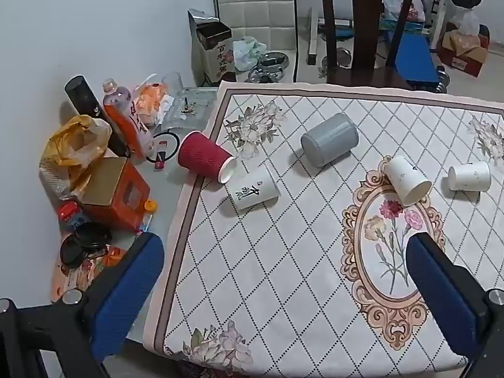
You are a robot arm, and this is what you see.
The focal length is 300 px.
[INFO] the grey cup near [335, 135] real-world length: 118 millimeters
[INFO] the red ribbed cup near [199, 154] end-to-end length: 123 millimeters
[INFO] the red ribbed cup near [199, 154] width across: 71 millimeters
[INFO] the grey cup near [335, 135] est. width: 76 millimeters
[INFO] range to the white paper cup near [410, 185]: 512 millimeters
